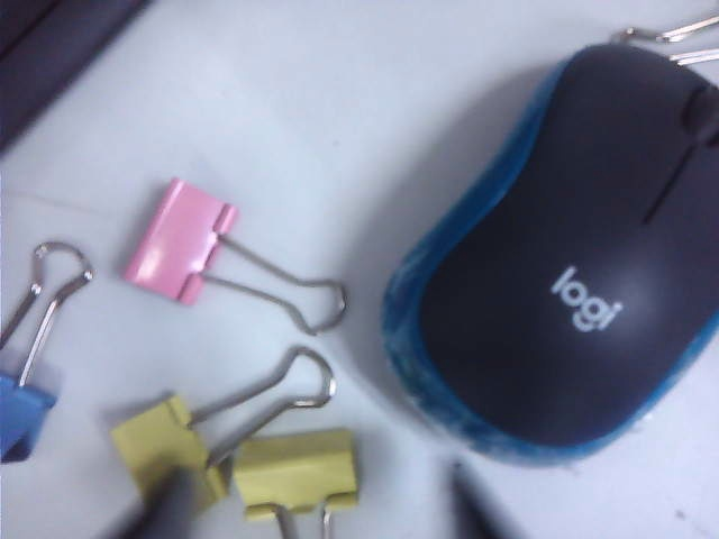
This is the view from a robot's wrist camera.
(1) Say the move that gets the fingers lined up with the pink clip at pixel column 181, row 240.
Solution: 0.03 meters to the left, then 0.03 meters up.
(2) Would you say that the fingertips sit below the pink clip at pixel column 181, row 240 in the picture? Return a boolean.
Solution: True.
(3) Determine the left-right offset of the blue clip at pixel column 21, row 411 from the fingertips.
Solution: 0.07 meters to the left.
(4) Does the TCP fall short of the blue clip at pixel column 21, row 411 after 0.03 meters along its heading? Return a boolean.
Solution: False
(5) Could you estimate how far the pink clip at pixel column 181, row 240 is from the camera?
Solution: 0.12 meters.
